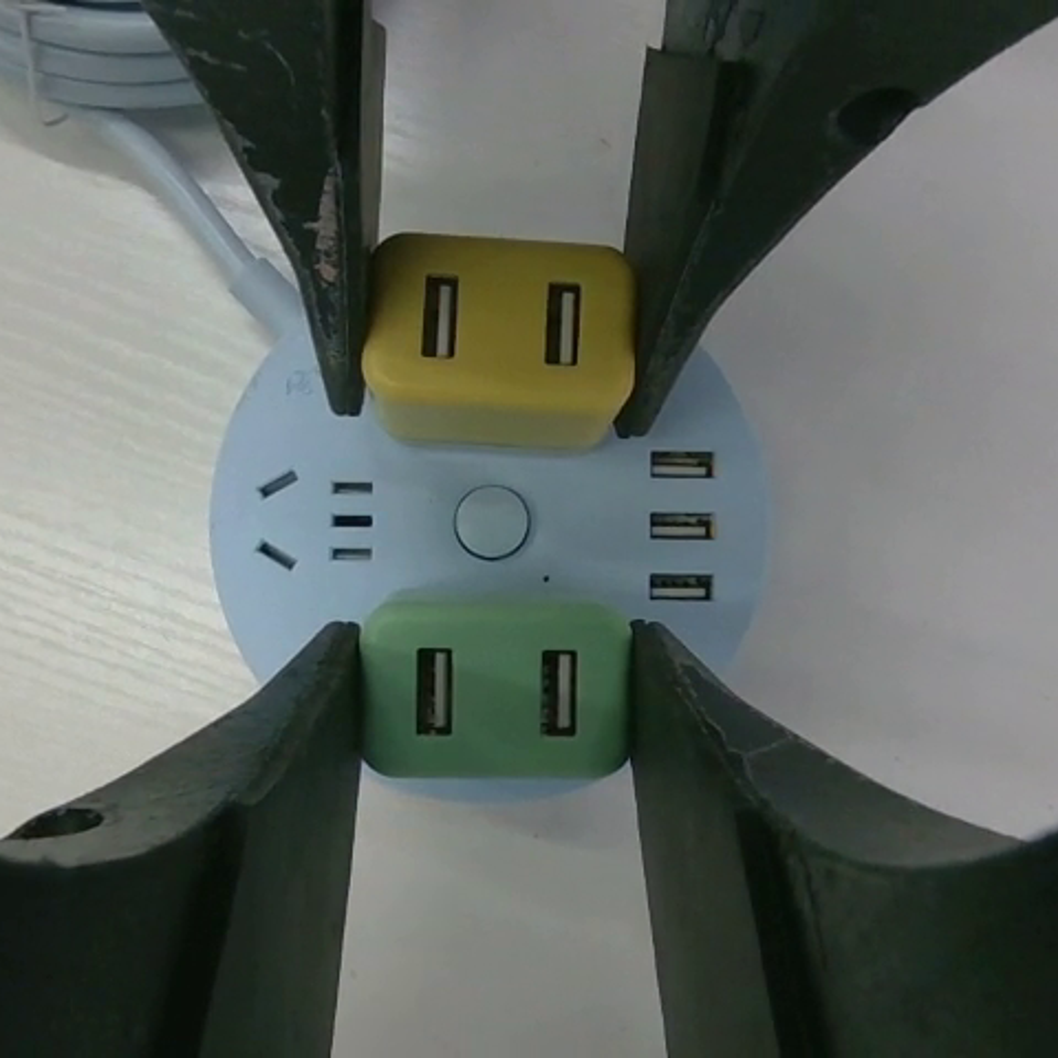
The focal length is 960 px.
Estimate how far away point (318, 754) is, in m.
0.106
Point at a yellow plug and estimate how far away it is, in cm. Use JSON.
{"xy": [501, 320], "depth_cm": 13.5}
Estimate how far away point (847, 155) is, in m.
0.100
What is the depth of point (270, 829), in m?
0.084
